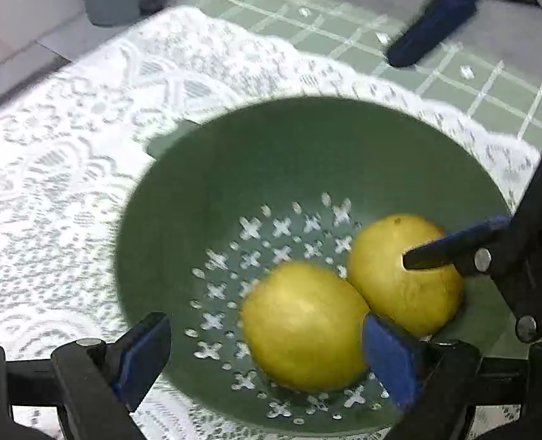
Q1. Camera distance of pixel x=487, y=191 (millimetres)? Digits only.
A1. 229

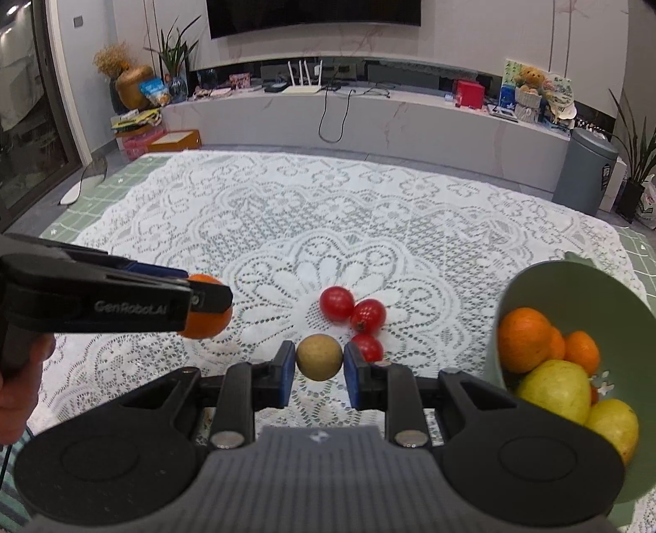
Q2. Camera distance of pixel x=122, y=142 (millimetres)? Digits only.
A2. 1807

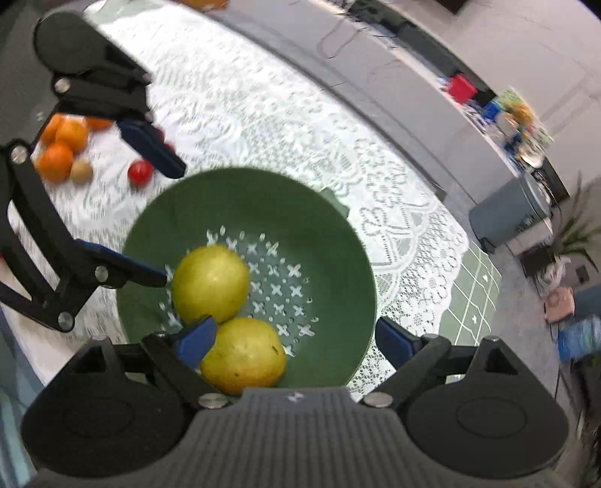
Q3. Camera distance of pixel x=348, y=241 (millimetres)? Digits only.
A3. 244

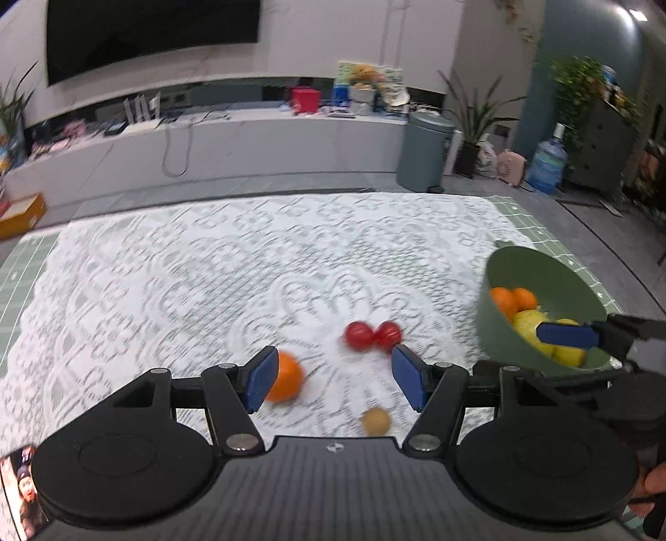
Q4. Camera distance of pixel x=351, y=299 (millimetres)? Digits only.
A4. 374

